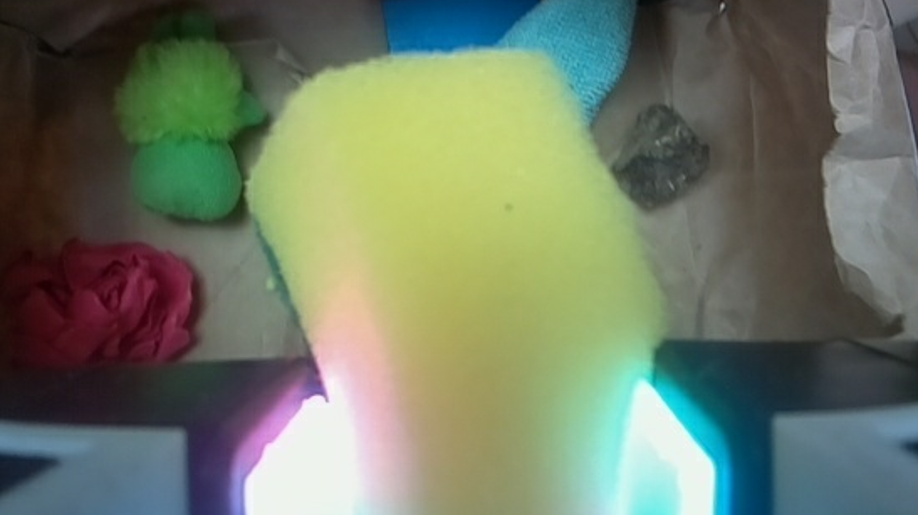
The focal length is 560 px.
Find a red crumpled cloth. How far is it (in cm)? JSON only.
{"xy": [101, 301], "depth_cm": 18.3}
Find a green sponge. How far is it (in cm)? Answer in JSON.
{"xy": [190, 133], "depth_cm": 19.3}
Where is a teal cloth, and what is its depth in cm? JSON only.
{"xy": [591, 15], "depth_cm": 20.1}
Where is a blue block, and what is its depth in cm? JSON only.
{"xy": [457, 12], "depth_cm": 22.1}
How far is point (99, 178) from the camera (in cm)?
21.4
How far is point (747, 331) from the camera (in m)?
0.220
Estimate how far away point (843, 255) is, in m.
0.125
